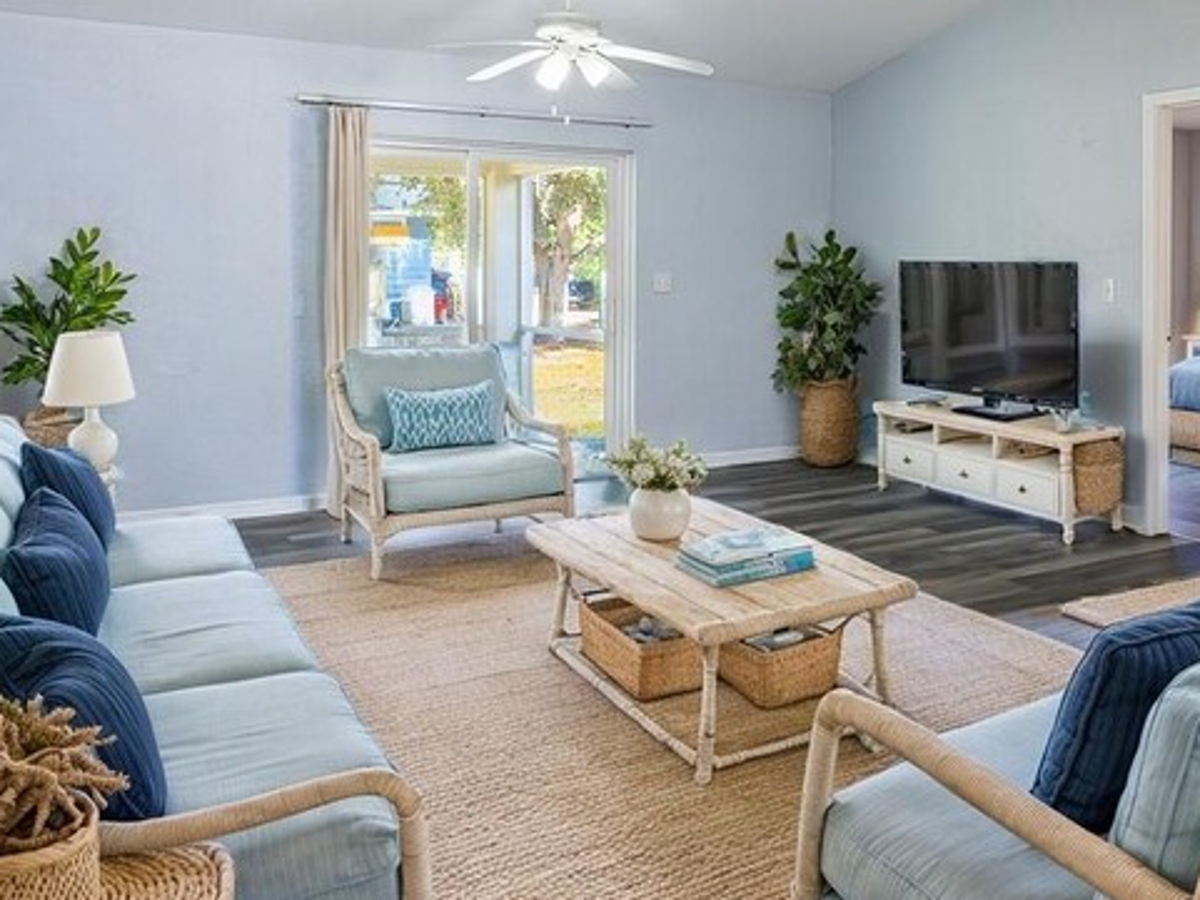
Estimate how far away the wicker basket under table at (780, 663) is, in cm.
329.7
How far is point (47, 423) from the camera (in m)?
4.742
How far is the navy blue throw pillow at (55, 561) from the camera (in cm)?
238.1
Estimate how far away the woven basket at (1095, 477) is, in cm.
545.7
